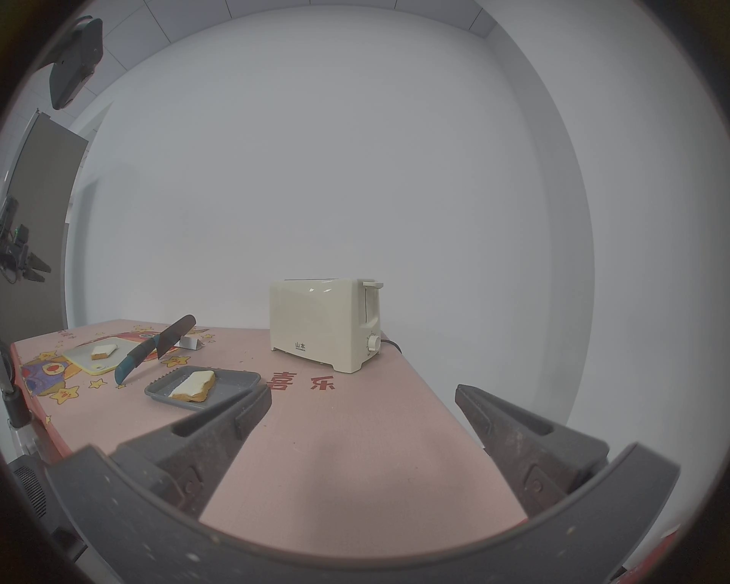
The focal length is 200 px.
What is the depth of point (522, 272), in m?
0.72
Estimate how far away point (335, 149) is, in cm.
61.2
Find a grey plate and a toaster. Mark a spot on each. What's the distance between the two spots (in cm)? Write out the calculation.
Grey plate: at (229, 382), depth ≈ 25.5 cm
Toaster: at (325, 321), depth ≈ 33.6 cm
Difference across the image ≈ 16.9 cm
Depth difference = 33.6 - 25.5 = 8.1 cm
Straight-line distance = √(difference across the image² + depth difference²) = √(16.9² + 8.1²) = 18.7 cm
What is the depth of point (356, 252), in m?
0.64
